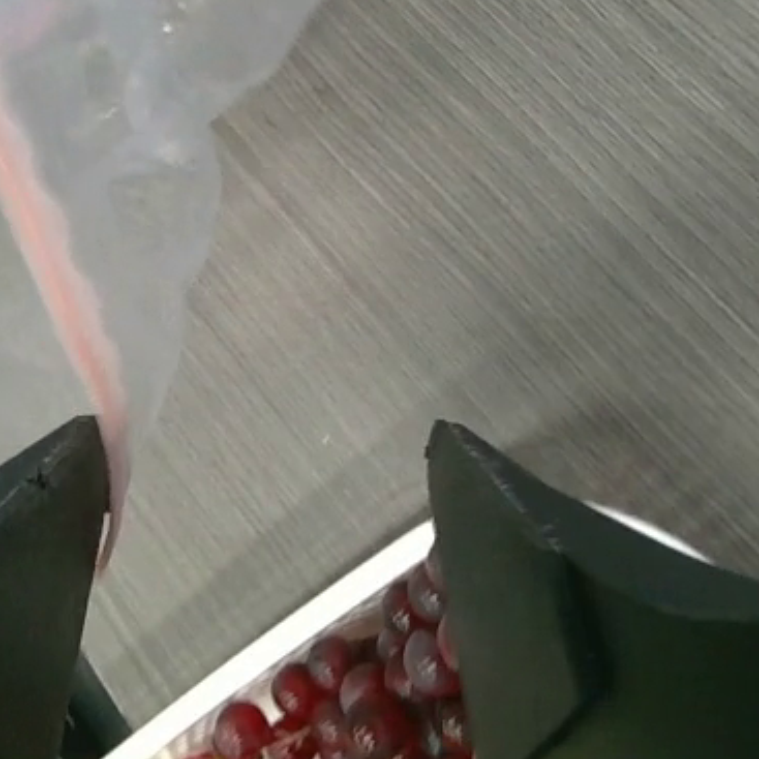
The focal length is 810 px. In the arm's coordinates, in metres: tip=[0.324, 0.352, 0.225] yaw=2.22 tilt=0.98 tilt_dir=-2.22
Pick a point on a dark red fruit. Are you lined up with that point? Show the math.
Dark red fruit: pixel (243, 733)
Going straight down, the gripper lands at: (459, 409)
Gap right in the picture ≈ -0.071 m
Gap up in the picture ≈ -0.122 m
Picture right, in the arm's axes = (cos(yaw), sin(yaw)) = (cos(2.22), sin(2.22)) = (-0.605, 0.797)
Picture up, in the arm's axes = (-sin(yaw), cos(yaw)) = (-0.797, -0.605)
Move = gap right * picture right + gap up * picture up = -0.071 * (-0.605, 0.797) + (-0.122) * (-0.797, -0.605) = (0.140, 0.017) m
Target = tip + move = (0.324, 0.352) + (0.140, 0.017) = (0.464, 0.369) m
Distance to move = sqrt(0.140^2 + 0.017^2) = 0.141 m
Lined up (within 0.02 m)? 0.141 >= 0.02, so no
